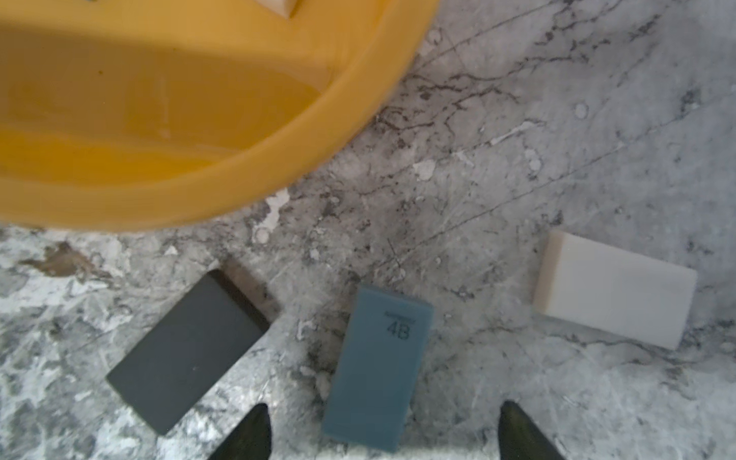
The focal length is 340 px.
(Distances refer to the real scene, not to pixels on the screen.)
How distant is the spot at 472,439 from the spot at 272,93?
12.8 cm
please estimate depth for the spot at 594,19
11.2 cm
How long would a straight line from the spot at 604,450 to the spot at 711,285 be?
6.5 cm
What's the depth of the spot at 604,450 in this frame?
11.5 cm
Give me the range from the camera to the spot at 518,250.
11.4 cm
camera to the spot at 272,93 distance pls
11.4 cm
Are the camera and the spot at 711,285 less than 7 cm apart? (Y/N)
N
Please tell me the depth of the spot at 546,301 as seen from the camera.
10.6 cm
